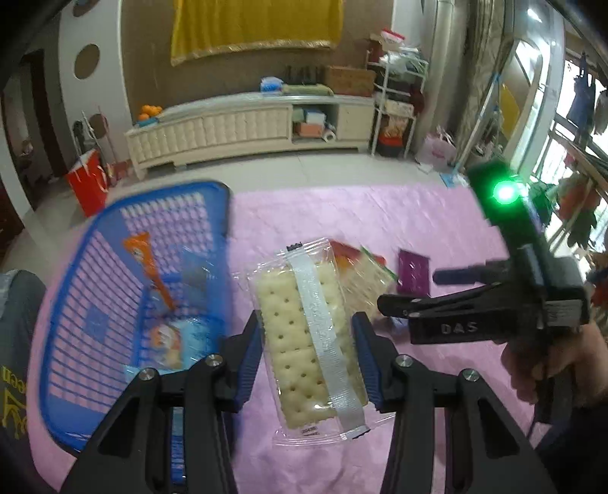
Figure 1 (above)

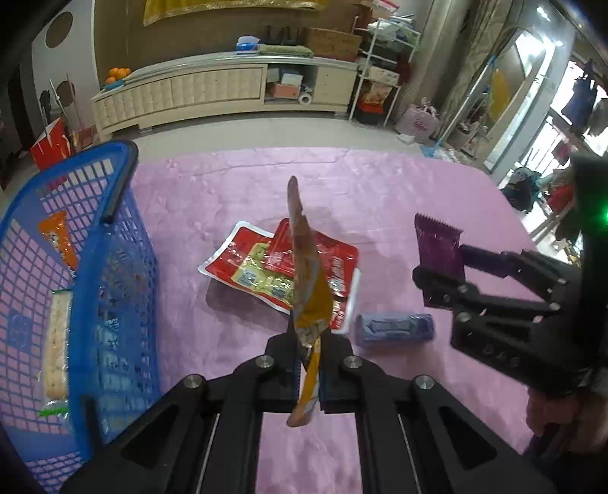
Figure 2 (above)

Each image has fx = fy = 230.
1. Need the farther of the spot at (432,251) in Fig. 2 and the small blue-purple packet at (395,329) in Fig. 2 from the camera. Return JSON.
{"result": "small blue-purple packet at (395,329) in Fig. 2"}
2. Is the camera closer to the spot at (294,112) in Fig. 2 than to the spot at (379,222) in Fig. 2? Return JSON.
{"result": false}
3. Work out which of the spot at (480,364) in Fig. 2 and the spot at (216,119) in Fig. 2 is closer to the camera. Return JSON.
{"result": "spot at (480,364) in Fig. 2"}
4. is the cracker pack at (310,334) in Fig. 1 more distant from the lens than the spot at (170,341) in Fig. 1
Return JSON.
{"result": false}
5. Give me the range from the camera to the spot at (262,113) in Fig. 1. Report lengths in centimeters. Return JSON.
{"result_cm": 120.0}
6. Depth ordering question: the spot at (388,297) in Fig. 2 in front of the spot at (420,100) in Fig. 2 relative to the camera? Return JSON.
{"result": true}
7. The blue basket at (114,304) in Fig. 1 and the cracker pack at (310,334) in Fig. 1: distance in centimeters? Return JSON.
{"result_cm": 24.0}
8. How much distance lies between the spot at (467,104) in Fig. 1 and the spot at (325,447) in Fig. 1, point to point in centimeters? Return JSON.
{"result_cm": 204.4}
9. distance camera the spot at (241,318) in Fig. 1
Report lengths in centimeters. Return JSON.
{"result_cm": 25.3}
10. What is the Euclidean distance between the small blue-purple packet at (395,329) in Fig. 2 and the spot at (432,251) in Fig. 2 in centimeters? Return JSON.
{"result_cm": 7.5}
